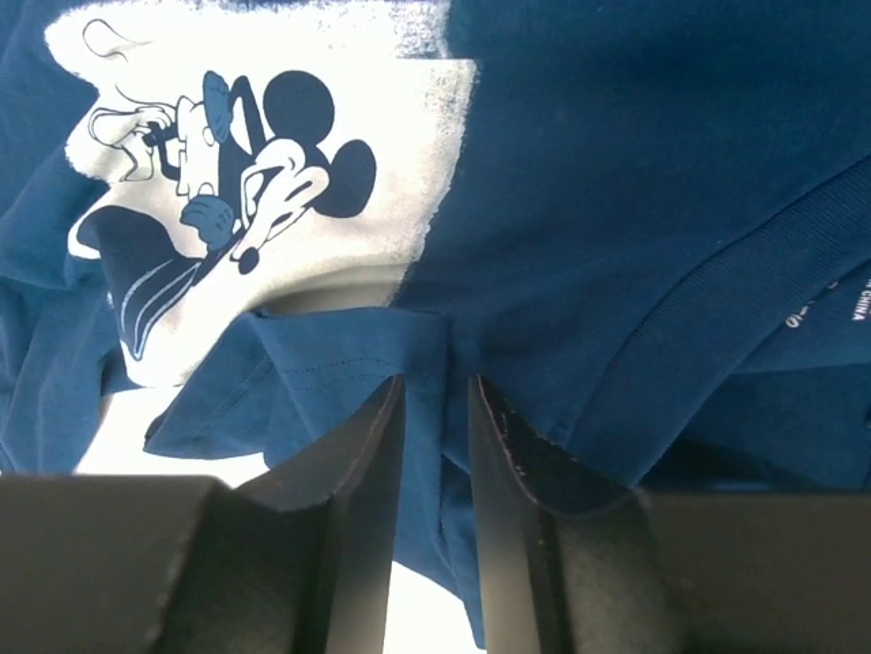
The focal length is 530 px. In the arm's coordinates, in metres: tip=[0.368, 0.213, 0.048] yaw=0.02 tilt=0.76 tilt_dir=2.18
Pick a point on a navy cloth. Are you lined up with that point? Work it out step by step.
Navy cloth: at (614, 205)
Going straight down, the gripper lands at: (451, 382)
Offset right in the image ≈ 0.040 m
Offset up in the image ≈ 0.052 m
Image right, in the arm's axes = (cos(yaw), sin(yaw)) = (cos(0.02), sin(0.02)) = (1.000, 0.020)
Image up, in the arm's axes = (-sin(yaw), cos(yaw)) = (-0.020, 1.000)
Move = offset right × image right + offset up × image up = 0.040 × (1.000, 0.020) + 0.052 × (-0.020, 1.000) = (0.039, 0.053) m
New position = tip + move = (0.368, 0.213) + (0.039, 0.053) = (0.407, 0.266) m
Distance to move = √(0.039² + 0.053²) = 0.066 m
Lined up (within 0.02 m)? 0.066 ≥ 0.02, so no
